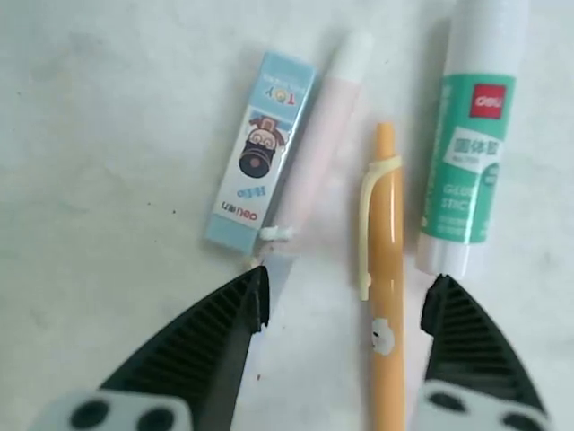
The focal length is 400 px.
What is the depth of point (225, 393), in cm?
9.1
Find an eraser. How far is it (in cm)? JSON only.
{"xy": [261, 148], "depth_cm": 12.0}
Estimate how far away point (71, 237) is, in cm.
14.4
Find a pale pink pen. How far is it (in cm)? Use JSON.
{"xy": [323, 135], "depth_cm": 12.5}
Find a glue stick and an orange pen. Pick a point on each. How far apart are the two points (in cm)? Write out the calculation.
Glue stick: at (466, 135), depth ≈ 11.6 cm
Orange pen: at (381, 270), depth ≈ 13.5 cm
Gap in the image plane ≈ 4.6 cm
Depth gap = 13.5 − 11.6 = 1.9 cm
Straight-line distance = √(gap in the image plane² + depth gap²) = √(4.6² + 1.9²) = 5.0 cm
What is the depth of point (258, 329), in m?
0.117
